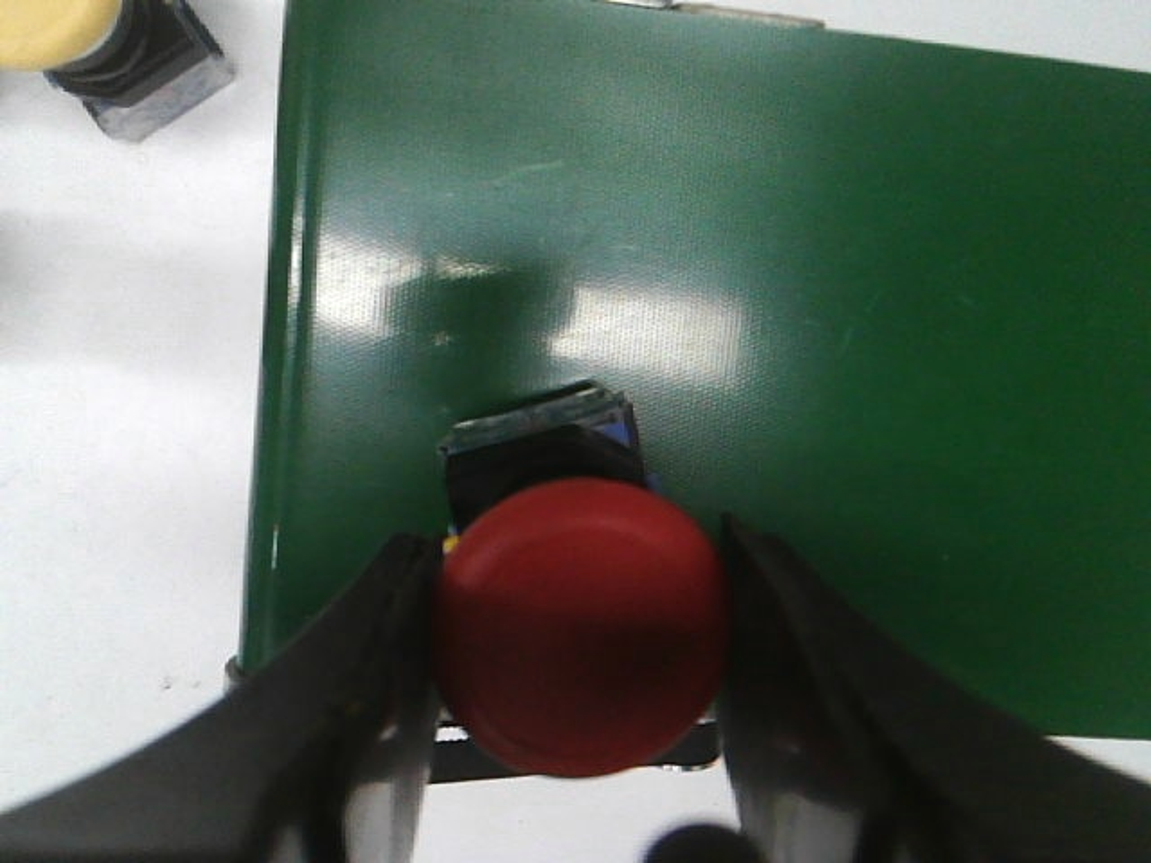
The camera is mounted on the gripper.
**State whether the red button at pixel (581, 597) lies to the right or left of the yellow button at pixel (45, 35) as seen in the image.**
right

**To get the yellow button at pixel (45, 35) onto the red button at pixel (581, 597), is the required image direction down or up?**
down

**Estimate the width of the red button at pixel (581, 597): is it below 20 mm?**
no

